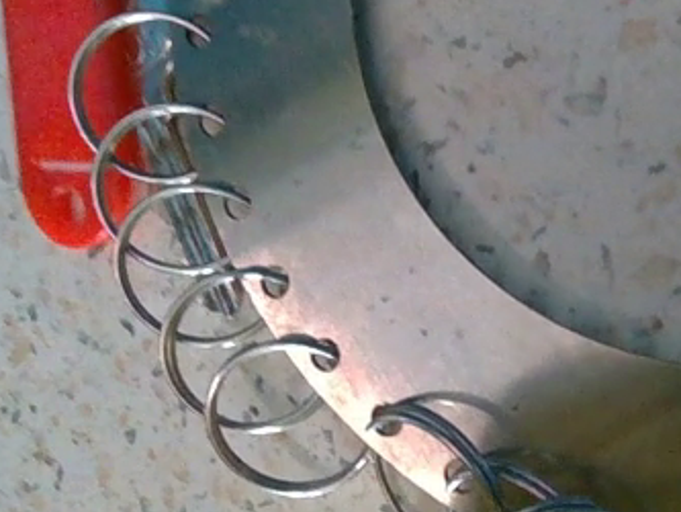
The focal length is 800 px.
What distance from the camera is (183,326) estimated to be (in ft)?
0.399

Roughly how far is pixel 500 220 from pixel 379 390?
0.090ft

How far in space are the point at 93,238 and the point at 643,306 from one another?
81mm

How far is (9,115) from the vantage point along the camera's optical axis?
0.437ft

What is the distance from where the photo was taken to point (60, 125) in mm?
124

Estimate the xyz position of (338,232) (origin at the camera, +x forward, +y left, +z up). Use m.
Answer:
(0.106, 0.000, 0.003)

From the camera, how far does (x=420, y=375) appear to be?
10.2cm

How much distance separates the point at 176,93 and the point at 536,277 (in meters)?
0.055

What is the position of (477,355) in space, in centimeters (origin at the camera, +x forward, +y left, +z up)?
(9.7, -1.7, -1.2)

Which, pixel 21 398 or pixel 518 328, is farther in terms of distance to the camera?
pixel 21 398

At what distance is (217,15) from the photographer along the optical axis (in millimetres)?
109

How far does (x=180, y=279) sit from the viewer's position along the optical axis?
0.121 m

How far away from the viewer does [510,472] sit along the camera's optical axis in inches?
3.72

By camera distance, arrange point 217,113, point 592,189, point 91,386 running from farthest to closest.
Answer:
1. point 91,386
2. point 217,113
3. point 592,189

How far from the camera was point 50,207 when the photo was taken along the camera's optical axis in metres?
0.127

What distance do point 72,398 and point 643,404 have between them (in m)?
0.089

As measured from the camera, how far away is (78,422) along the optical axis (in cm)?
13.4

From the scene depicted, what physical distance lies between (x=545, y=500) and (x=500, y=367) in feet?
0.054

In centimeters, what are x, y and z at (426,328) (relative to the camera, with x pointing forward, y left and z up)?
(10.1, -1.1, -0.9)

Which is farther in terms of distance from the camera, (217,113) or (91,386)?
(91,386)

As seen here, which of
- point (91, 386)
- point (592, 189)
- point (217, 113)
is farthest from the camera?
point (91, 386)

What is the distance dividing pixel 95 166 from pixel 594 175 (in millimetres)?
70
